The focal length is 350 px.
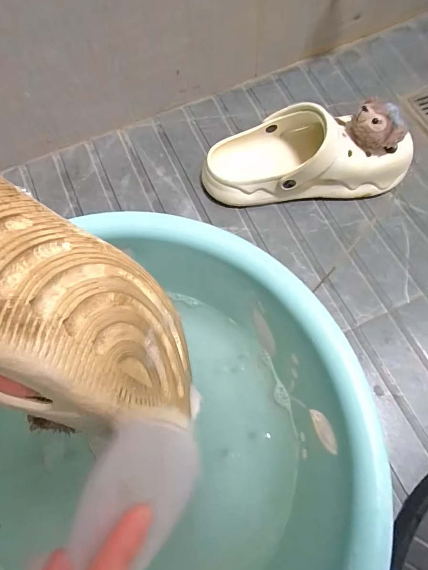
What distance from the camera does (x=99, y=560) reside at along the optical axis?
158 mm

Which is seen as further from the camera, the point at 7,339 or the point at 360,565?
the point at 360,565

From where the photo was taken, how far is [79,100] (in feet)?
1.520

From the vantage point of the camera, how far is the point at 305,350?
284 millimetres

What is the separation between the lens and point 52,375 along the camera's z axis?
0.158 metres

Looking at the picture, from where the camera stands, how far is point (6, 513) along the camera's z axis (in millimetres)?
340

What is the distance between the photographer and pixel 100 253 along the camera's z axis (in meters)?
0.221

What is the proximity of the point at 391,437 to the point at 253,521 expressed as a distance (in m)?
0.166

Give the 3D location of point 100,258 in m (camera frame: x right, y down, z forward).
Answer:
(-0.071, -0.016, 0.220)

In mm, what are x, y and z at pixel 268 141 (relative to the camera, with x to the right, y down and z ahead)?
(74, -195, 477)

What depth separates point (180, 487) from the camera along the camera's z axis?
0.166 metres

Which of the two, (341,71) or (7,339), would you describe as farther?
(341,71)

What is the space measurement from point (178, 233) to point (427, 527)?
1.128ft

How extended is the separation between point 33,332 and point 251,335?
0.248 metres

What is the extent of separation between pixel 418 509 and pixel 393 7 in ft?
2.148

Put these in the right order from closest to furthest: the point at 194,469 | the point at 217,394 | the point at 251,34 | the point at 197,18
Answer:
the point at 194,469, the point at 217,394, the point at 197,18, the point at 251,34

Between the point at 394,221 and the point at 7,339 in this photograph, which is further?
the point at 394,221

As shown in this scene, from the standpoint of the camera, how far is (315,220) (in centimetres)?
46.3

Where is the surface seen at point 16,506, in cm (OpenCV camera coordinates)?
(-19.5, 21.9, 34.9)

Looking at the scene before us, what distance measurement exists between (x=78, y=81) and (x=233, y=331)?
0.364 m

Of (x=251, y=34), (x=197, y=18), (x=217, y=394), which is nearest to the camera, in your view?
(x=217, y=394)

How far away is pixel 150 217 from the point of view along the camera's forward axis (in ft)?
1.016

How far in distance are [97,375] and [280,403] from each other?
222 millimetres
